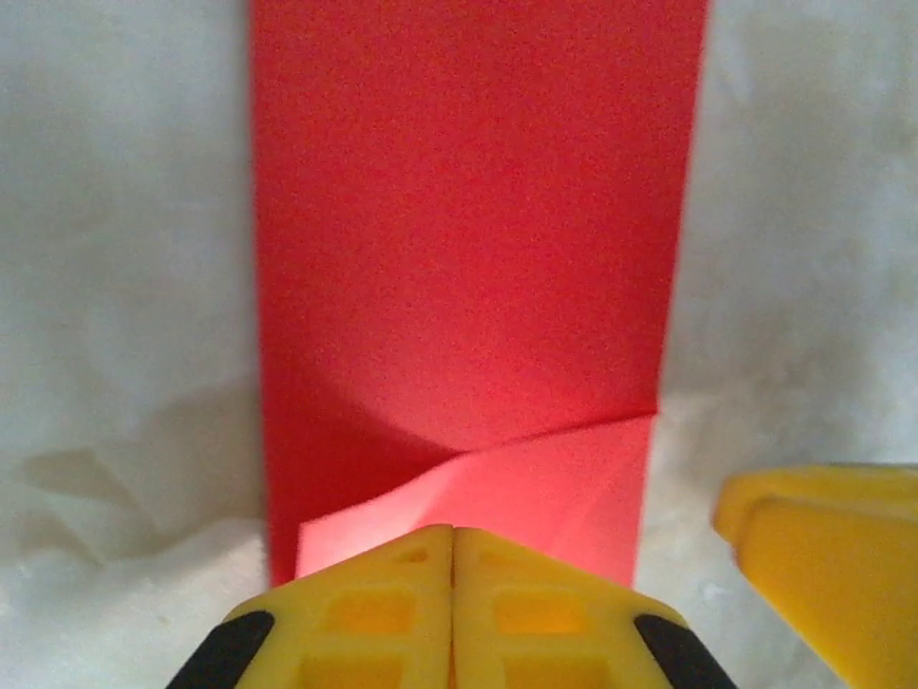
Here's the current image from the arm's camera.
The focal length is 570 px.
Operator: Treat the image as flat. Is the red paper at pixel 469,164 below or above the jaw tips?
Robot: above
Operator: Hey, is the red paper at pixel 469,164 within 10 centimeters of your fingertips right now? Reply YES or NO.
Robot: YES
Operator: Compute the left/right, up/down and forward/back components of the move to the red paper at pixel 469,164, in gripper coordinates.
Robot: right: 0.3 centimeters, then up: 5.7 centimeters, then forward: 3.9 centimeters
